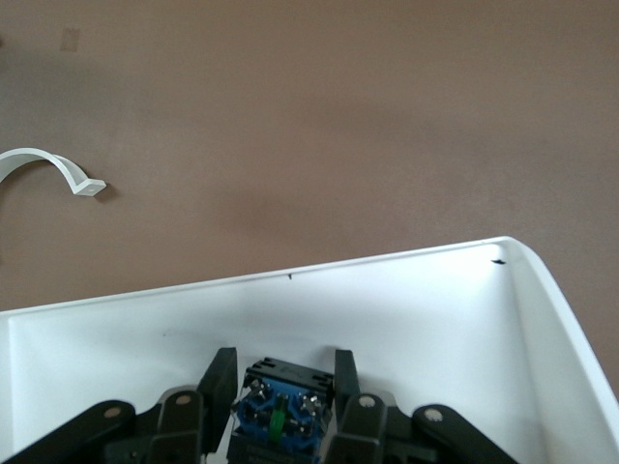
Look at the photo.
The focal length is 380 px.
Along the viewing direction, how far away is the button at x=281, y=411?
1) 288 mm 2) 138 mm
2
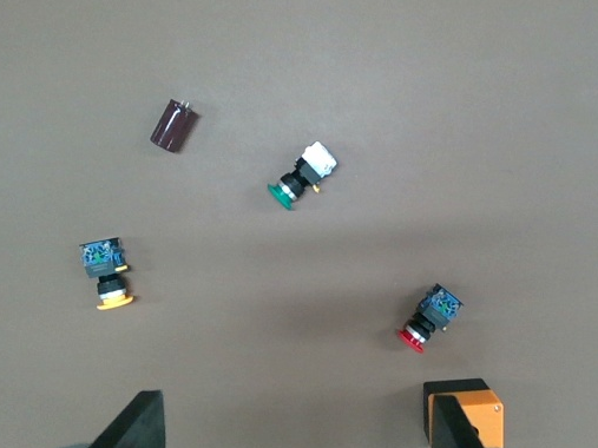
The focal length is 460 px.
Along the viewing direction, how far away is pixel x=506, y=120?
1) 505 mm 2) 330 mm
1
